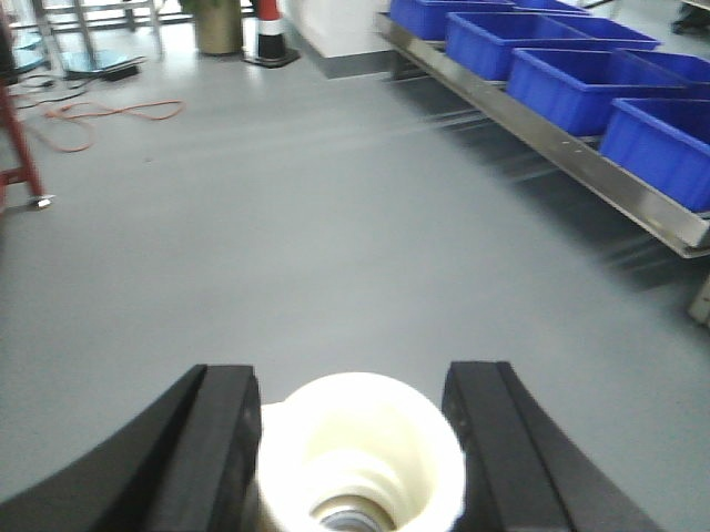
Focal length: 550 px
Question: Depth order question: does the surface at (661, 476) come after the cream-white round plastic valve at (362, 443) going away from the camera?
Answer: Yes.

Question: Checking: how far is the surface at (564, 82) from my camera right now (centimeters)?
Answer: 173.6 centimeters from the camera.

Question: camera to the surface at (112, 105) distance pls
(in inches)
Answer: It's 114.5 inches away.

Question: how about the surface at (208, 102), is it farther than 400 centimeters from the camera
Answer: No.

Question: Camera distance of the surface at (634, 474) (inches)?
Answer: The surface at (634, 474) sits about 49.0 inches away.

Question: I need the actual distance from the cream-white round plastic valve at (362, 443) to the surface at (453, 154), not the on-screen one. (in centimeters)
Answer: roughly 244.5 centimeters

